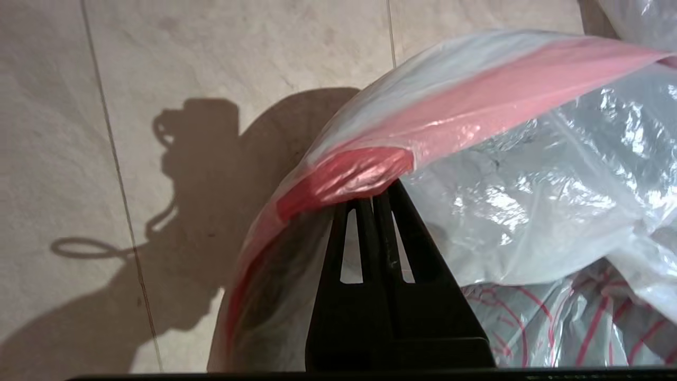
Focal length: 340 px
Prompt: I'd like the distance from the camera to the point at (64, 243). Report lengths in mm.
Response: 338 mm

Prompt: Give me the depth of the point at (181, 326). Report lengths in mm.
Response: 372 mm

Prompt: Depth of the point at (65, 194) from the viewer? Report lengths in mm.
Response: 333 mm

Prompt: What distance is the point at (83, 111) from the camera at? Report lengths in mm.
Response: 328 mm

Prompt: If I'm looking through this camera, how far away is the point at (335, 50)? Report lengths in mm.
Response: 378 mm

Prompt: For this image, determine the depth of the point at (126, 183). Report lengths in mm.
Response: 344 mm

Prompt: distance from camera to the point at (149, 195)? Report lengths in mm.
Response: 350 mm

